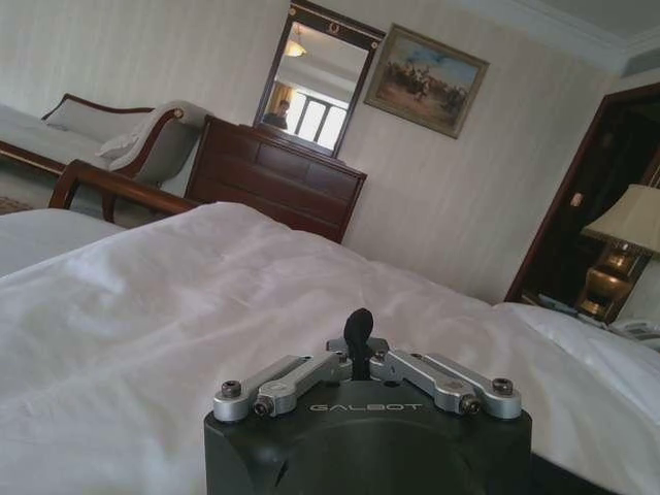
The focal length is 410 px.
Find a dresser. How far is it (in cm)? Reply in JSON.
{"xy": [305, 190], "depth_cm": 285.2}
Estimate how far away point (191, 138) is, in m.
2.839
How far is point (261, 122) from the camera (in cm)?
315.3
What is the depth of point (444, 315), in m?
1.018
